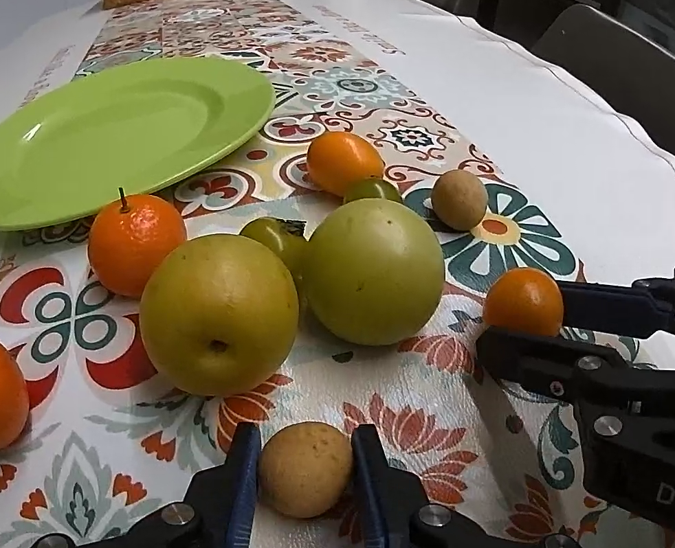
depth from camera for the surface at (60, 461)
Answer in centimeters. -> 11.0
depth from camera for the surface at (123, 173)
Answer in centimeters. -> 21.3
depth from camera for the surface at (92, 62)
Answer in centimeters. -> 39.0
depth from camera for the surface at (416, 415)
Answer in centimeters. -> 13.6
